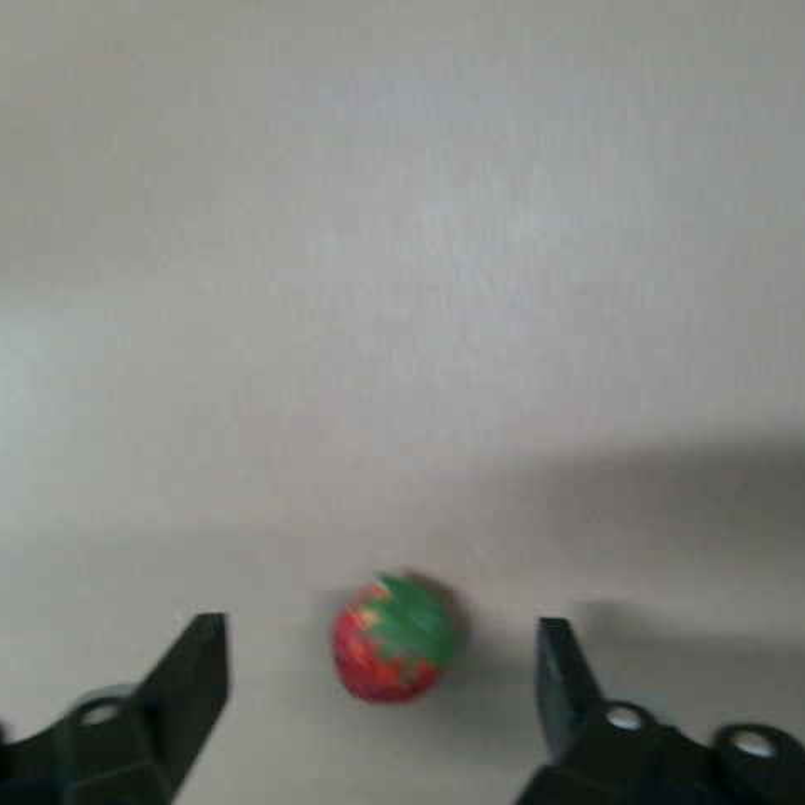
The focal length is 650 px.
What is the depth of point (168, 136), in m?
0.198
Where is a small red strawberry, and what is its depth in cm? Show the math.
Position in the image: (394, 633)
Endpoints: (345, 688), (438, 595)
Size in pixels = √((438 - 345)² + (688 - 595)²) = 132 px
True size ≈ 3.5 cm
Distance from the camera = focal length · true size / size in pixels = 650 · 3.5 / 132 = 17.2 cm
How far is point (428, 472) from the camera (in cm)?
18.1
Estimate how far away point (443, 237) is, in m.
0.176
